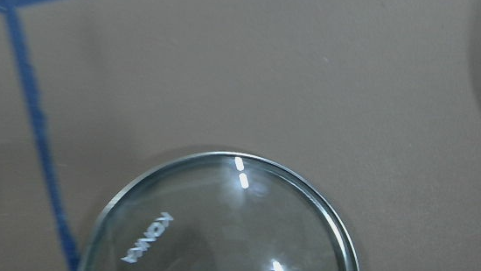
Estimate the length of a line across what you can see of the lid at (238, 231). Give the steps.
Real size ≈ 15.6 cm
Edge pixels: (94, 231), (345, 231)
Size in the image = 345 - 94 = 251 px
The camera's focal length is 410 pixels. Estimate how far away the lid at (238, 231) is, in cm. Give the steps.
Distance from the camera = focal length × real size / size in the image = 410 × 15.6 / 251 = 25.5 cm
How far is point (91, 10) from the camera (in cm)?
25.2
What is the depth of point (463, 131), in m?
0.272
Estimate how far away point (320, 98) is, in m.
0.263
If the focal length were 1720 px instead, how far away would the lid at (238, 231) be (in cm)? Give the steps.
Distance from the camera = focal length × real size / size in the image = 1720 × 15.6 / 251 = 106.9 cm
